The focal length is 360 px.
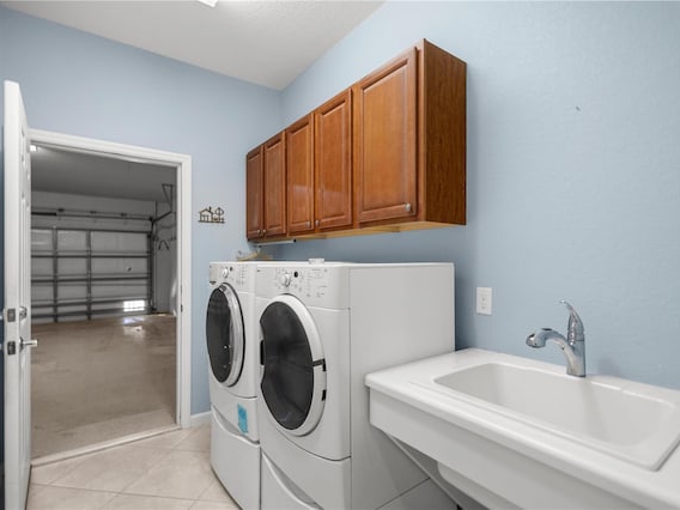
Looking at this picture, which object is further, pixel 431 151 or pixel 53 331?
pixel 53 331

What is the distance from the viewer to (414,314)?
150 centimetres

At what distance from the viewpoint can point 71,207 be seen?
25.5ft

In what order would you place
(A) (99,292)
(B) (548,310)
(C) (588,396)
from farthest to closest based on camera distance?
(A) (99,292) → (B) (548,310) → (C) (588,396)

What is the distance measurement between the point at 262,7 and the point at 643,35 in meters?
1.98

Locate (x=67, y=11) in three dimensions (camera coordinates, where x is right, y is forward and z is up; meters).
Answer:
(-1.68, 2.27, 1.51)

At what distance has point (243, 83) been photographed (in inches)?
123

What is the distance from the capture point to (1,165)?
2.21 meters

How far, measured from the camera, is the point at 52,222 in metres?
7.53

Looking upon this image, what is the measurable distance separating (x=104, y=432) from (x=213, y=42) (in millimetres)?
2936

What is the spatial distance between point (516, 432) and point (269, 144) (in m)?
2.46

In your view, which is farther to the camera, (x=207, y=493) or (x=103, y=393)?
(x=103, y=393)

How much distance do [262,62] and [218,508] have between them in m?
2.98

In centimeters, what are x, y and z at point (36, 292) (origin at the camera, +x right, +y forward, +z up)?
(-608, 739, -76)

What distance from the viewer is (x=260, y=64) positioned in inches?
112

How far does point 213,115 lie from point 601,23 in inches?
104

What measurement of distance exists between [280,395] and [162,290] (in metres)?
8.60

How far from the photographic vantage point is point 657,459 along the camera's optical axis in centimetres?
69

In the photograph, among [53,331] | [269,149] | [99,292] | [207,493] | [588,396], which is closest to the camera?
[588,396]

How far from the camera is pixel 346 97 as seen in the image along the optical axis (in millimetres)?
1916

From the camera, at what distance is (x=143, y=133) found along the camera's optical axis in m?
2.65

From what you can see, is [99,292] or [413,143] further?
[99,292]

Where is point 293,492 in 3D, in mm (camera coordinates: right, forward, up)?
(-195, 1536, -1019)
